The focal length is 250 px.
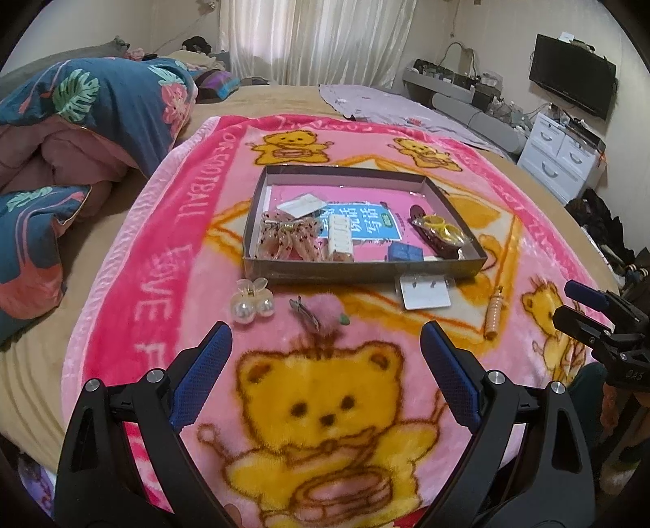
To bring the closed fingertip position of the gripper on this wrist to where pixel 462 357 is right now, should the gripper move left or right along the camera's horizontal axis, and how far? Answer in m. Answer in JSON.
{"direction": "right", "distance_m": 0.054}

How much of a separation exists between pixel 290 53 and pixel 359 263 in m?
2.721

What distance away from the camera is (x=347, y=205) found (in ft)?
1.275

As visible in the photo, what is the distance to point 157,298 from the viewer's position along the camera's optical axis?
0.235m

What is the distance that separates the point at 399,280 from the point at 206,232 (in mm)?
259

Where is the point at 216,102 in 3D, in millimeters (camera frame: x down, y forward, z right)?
(-767, 972, -529)

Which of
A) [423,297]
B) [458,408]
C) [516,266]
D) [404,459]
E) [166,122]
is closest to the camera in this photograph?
[458,408]

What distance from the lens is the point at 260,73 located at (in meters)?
2.040

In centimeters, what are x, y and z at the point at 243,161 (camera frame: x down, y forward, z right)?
(-20.5, 47.8, -16.8)

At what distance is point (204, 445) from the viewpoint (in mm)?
142

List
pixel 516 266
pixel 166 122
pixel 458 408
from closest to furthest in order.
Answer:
pixel 458 408 → pixel 516 266 → pixel 166 122

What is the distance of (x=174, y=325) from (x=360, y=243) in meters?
0.246

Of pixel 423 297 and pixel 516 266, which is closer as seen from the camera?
pixel 423 297

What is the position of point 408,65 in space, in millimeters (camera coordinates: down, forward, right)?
(-2322, 2219, 1013)

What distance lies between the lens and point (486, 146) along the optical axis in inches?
34.48

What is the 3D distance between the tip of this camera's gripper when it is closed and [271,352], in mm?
104

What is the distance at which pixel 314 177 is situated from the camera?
42.0cm

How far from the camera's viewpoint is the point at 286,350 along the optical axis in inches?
8.38

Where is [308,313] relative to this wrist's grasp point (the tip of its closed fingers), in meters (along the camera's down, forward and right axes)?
(0.014, 0.091, -0.014)

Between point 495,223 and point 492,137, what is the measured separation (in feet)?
5.478

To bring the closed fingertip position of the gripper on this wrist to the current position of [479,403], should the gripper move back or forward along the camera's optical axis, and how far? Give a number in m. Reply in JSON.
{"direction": "back", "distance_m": 0.072}

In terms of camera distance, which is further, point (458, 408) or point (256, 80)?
point (256, 80)

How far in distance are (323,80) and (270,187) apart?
2.551 meters

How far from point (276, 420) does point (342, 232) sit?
0.667 ft

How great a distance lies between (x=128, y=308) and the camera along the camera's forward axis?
0.714ft

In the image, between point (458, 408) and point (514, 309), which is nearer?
point (458, 408)

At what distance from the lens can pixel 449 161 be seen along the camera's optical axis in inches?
24.60
